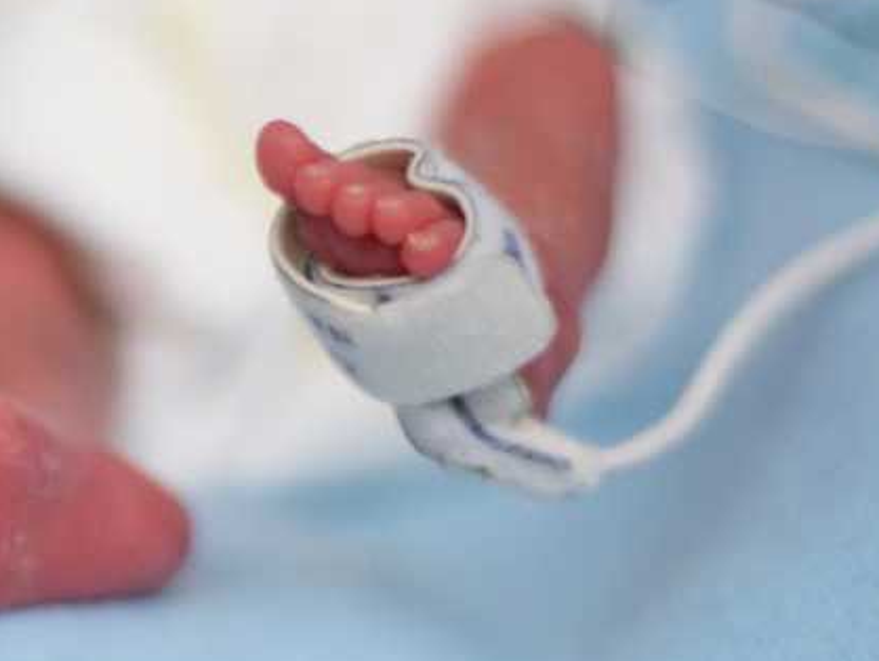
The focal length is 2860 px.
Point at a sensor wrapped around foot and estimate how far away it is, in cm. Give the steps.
Pixel: (444, 333)
Edge pixels: (343, 156), (554, 493)
Size in the image = √((554 - 343)² + (493 - 156)²) = 398 px
True size ≈ 5.0 cm
Depth = focal length · true size / size in the image = 2860 · 5.0 / 398 = 35.9 cm
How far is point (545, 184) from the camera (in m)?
0.40
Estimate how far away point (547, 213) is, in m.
0.39
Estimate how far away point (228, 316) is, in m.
0.47
